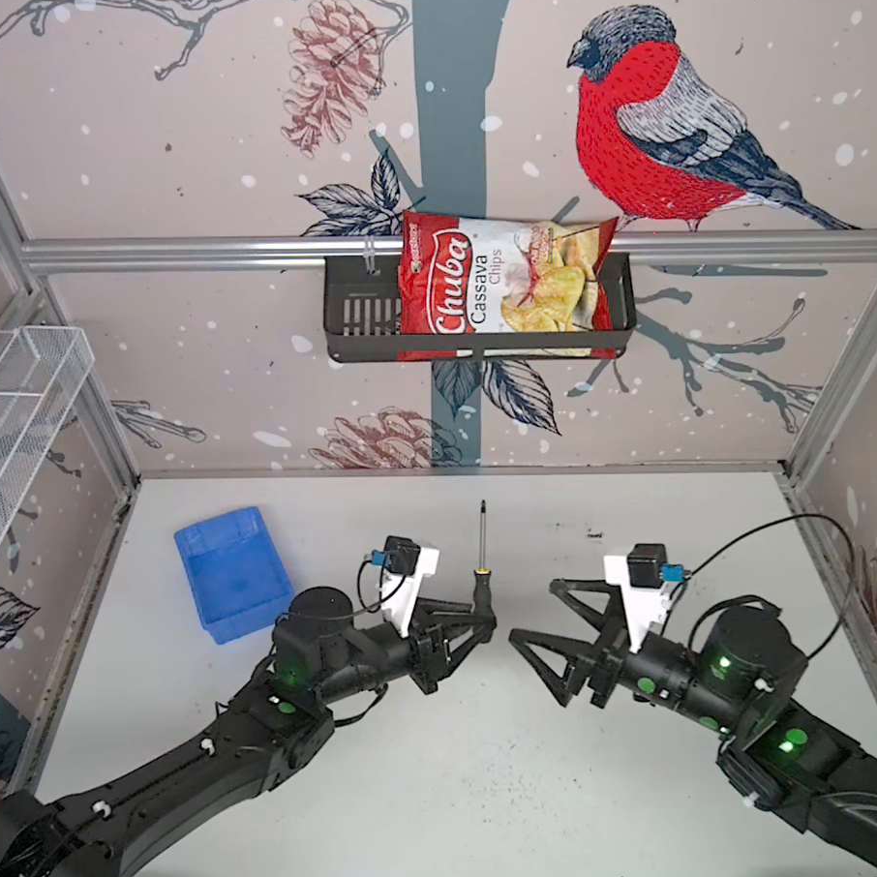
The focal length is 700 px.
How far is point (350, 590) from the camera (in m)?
1.070
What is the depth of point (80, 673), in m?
0.991
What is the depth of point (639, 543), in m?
0.610
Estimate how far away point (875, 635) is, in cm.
107.2
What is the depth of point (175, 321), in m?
1.049
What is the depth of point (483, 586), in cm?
73.0
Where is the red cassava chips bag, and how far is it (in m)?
(457, 274), 0.888 m
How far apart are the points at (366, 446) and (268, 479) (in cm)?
18.5
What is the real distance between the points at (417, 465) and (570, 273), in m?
0.487
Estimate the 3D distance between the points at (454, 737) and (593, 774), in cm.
18.3
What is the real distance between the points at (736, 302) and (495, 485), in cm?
47.7
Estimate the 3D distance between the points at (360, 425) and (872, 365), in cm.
80.7
